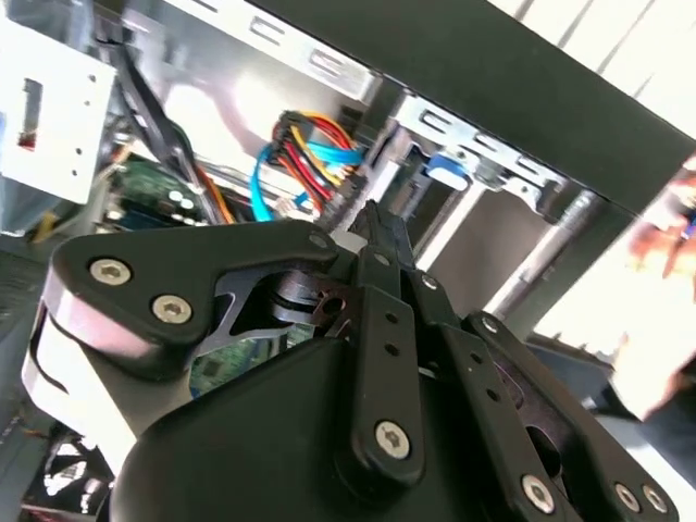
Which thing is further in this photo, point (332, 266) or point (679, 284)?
point (679, 284)

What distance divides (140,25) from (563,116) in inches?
8.78

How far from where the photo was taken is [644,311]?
43.3 centimetres

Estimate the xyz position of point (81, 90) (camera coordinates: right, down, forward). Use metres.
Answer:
(-0.098, -0.062, 0.157)

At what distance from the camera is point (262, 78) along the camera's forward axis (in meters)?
0.311

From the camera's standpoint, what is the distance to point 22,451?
34.8cm

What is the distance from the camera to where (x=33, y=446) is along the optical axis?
351 millimetres

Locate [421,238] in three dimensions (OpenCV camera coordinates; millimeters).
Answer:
(37, -10, 213)

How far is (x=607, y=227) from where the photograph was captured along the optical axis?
0.190 meters

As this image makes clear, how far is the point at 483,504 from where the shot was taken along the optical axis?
0.222 ft

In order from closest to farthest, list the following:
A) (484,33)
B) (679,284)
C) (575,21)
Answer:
1. (484,33)
2. (575,21)
3. (679,284)

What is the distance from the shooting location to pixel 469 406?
8.0 centimetres

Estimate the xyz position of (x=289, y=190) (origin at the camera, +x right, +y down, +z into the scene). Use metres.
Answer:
(-0.047, -0.056, 0.356)

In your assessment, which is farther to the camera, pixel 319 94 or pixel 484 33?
pixel 319 94

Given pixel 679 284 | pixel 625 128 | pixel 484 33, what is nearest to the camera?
pixel 484 33

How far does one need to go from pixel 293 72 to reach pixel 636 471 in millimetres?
301

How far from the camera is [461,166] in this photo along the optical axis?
189 mm

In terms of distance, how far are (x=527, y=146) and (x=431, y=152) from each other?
39 millimetres

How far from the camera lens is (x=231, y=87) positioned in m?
0.313

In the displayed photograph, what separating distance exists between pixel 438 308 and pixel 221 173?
0.898ft

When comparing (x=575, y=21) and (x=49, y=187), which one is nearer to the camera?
(x=49, y=187)

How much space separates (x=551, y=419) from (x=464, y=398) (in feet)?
0.099
